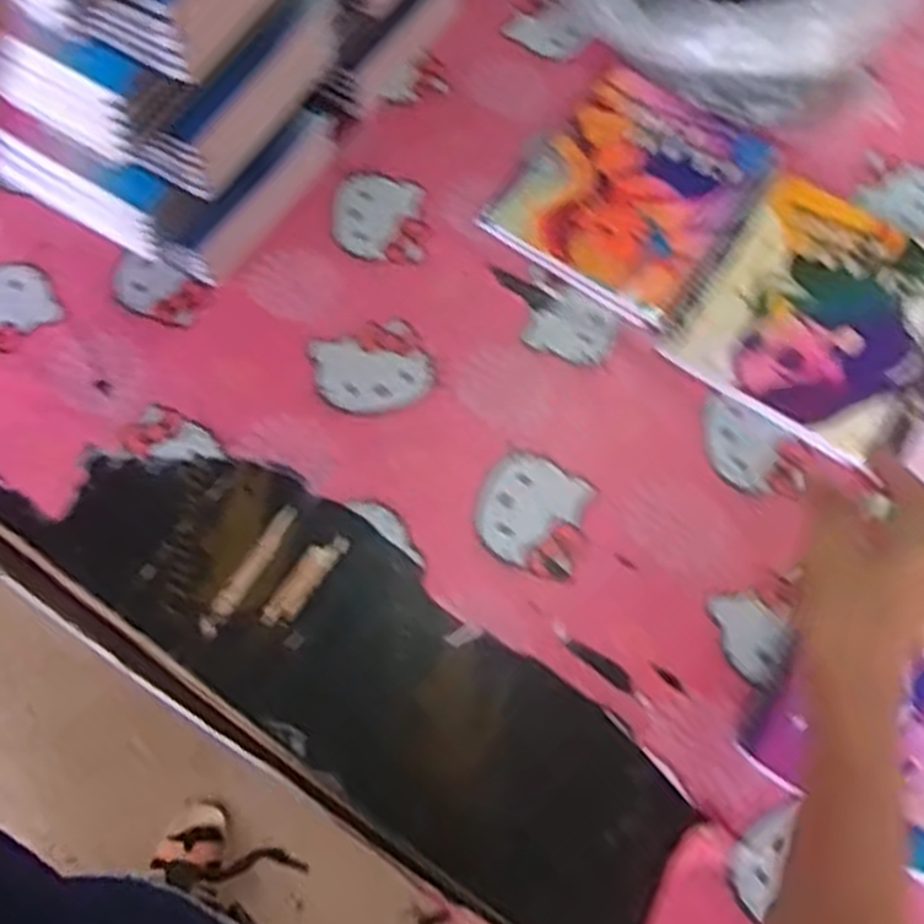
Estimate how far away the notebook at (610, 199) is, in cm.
76.0
